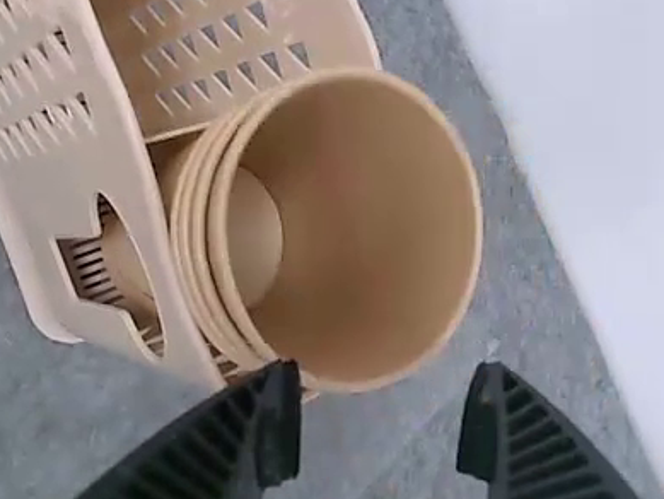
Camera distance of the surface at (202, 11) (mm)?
273 mm
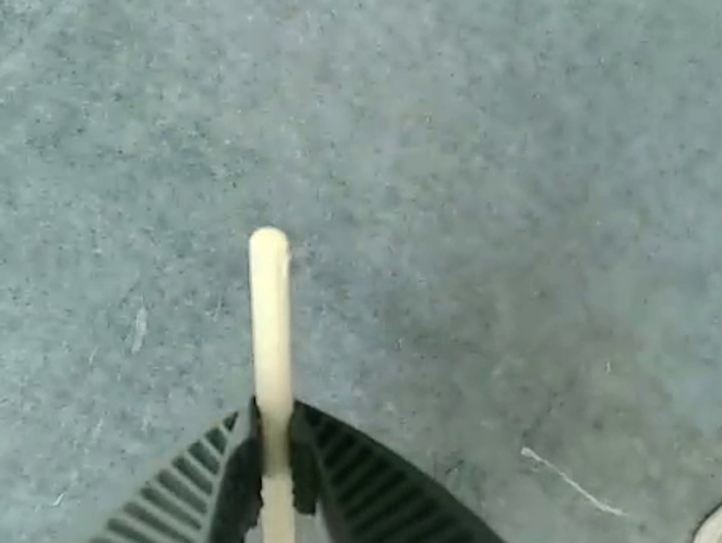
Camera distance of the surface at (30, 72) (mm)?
233 mm
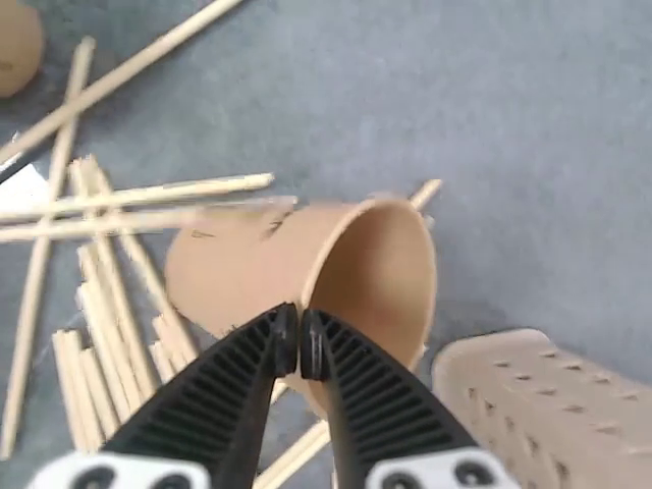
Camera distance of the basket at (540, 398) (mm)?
188 mm
